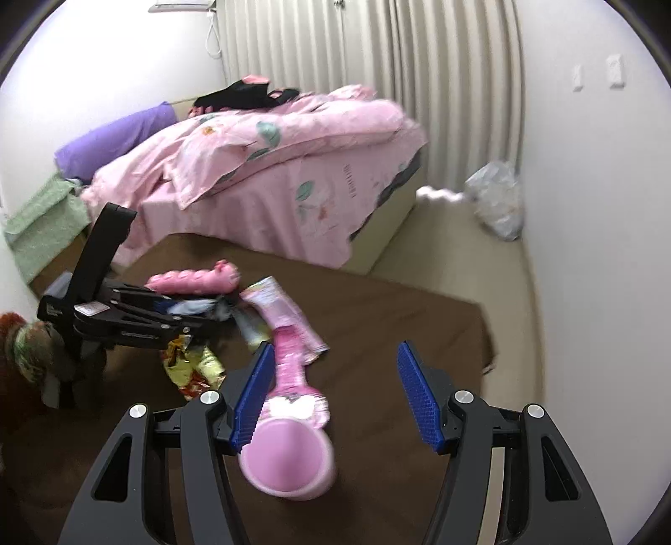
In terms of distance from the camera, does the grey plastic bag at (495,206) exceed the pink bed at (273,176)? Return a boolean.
true

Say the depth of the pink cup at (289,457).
approx. 11.3 centimeters

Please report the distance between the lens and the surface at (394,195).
approx. 114.0 centimeters

